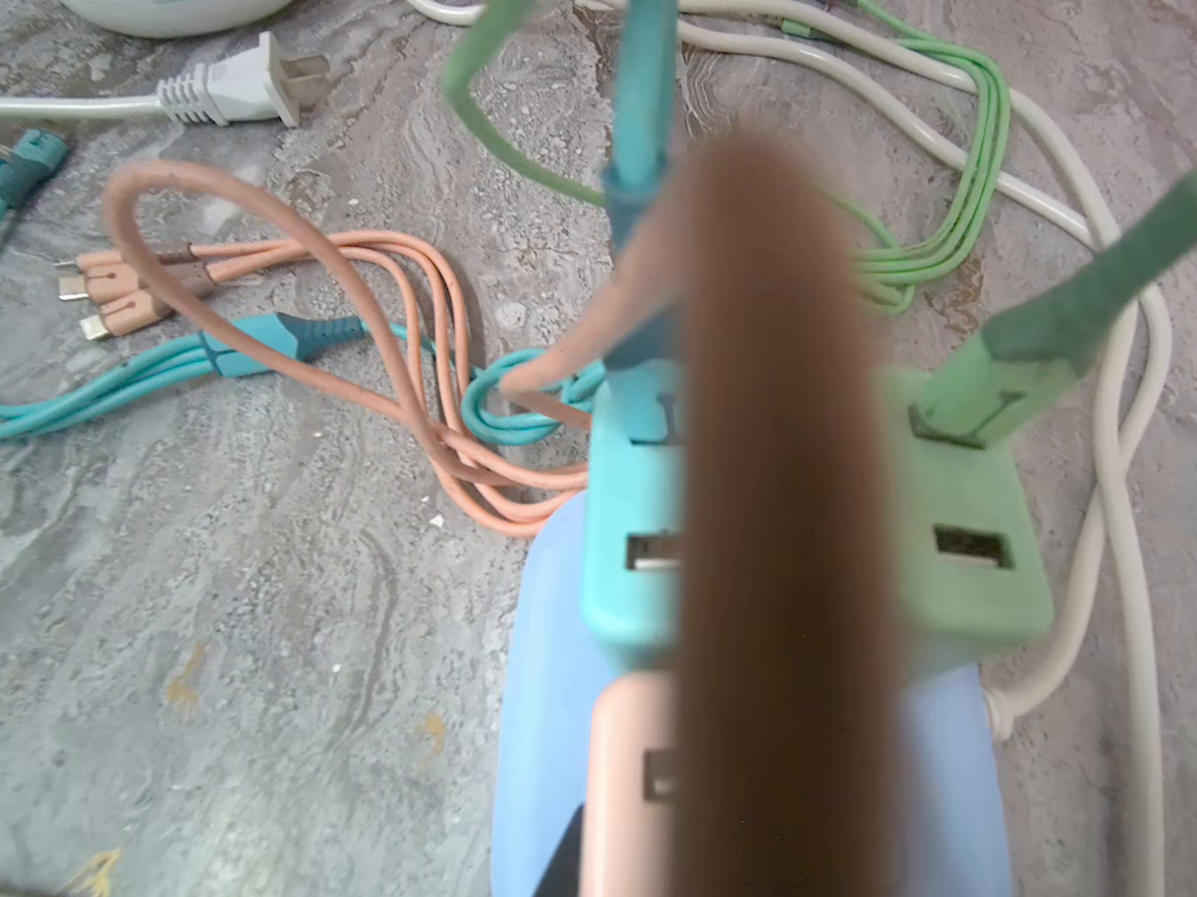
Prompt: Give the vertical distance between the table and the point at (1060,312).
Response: 10.2 cm.

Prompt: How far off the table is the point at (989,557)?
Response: 7.7 cm.

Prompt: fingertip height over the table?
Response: 4.3 cm.

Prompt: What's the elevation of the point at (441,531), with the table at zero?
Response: 0.0 cm.

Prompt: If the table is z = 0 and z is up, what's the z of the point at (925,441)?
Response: 7.9 cm.

